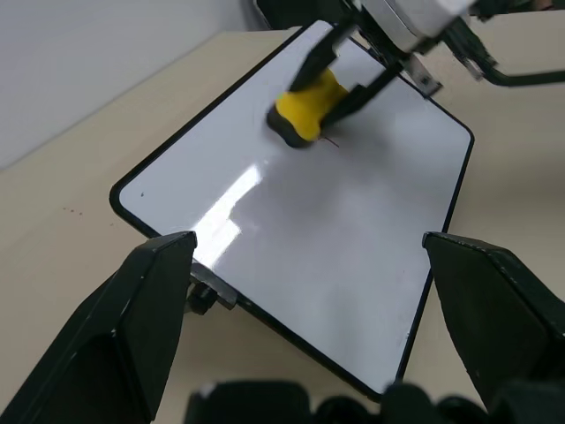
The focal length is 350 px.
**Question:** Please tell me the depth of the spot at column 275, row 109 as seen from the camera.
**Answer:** The depth is 245 millimeters.

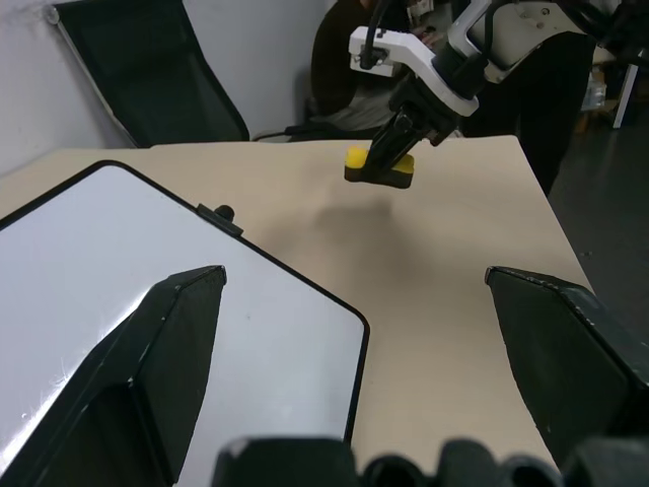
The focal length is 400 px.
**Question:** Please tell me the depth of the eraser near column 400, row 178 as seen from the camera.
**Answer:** The depth is 382 millimeters.

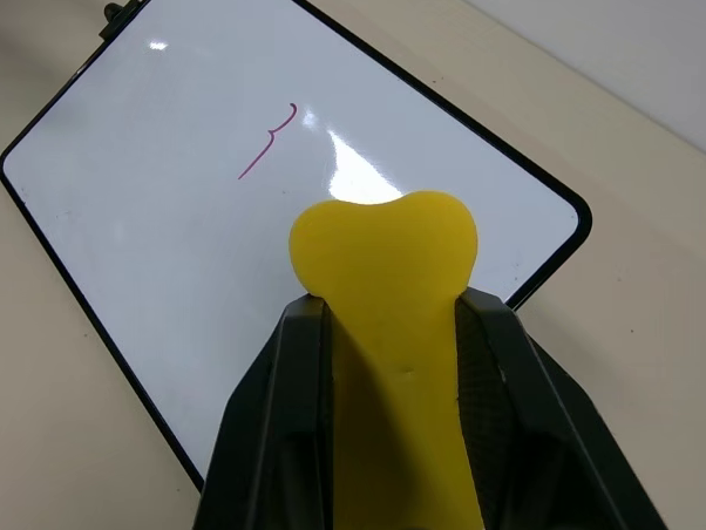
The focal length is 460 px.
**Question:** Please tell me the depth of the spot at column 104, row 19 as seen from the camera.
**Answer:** The depth is 293 millimeters.

